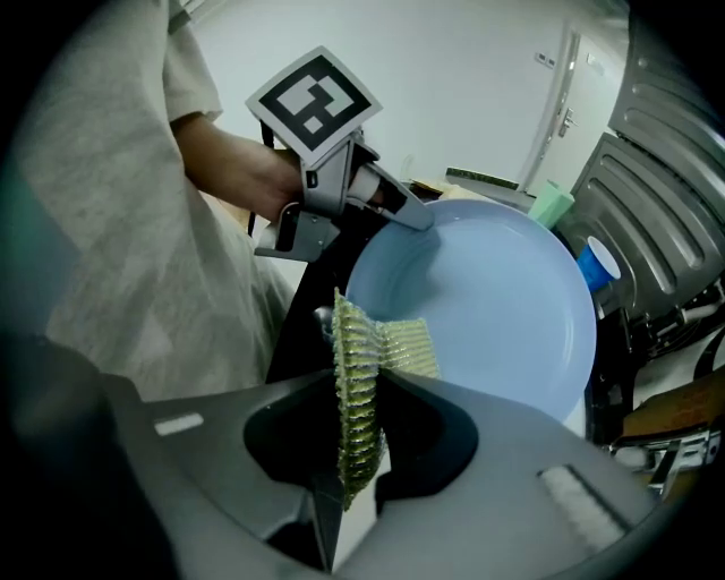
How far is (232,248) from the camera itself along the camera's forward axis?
14.6cm

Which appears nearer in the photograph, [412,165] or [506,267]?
[506,267]

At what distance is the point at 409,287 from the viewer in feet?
0.604

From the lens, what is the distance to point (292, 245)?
142 mm

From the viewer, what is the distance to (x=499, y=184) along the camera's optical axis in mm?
1478

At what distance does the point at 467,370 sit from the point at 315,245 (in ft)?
0.607

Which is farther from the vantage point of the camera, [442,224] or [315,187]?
[442,224]

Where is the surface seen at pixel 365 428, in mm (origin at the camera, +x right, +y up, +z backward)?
(-1, -80, -78)

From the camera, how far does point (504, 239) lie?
0.546ft

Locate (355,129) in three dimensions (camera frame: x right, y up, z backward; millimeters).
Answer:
(-7, 98, -86)

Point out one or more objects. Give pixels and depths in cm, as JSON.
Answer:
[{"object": "yellow-green scrubber", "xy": [357, 395], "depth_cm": 8.2}]

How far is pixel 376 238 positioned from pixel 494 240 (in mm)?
139

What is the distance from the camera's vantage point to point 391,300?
0.589 ft

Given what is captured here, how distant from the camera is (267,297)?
21.9 centimetres

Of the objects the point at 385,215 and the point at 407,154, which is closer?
the point at 385,215

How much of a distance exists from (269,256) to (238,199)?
57mm

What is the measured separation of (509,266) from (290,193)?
0.233 metres

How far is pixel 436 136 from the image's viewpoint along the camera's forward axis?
4.232ft
